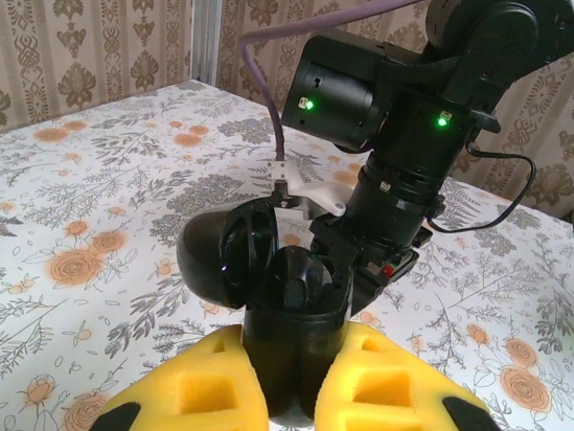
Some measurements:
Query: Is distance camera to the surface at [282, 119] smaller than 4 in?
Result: no
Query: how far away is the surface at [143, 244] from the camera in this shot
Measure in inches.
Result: Around 15.9 in.
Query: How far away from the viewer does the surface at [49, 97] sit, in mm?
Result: 602 mm or so.
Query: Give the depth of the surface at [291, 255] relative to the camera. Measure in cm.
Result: Maybe 8.1 cm.
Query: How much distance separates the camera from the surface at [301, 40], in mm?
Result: About 735 mm from the camera.
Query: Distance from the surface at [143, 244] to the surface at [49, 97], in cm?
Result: Looks like 36.0 cm.
